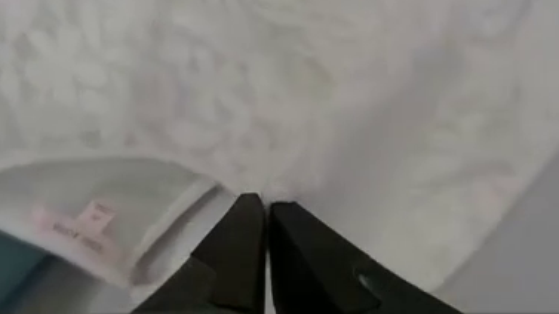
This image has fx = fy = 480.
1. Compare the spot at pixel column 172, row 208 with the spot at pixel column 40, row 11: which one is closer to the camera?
The spot at pixel column 40, row 11.
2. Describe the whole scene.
A pale, floral-looking piece of fabric fills most of the view, with a smoother opening at the left where small pink tags are visible. Two black gripper fingers meet at the bottom centre, close to the fabric. A plain grey surface shows at the lower right, and a bit of dark teal shows at the lower left edge.
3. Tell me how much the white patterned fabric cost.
Can't tell from the photo.
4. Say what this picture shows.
A blurry close-up of white patterned fabric with pink tags at the left, and the dark tips of a gripper at the bottom.
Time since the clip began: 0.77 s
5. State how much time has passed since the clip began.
0.77 s
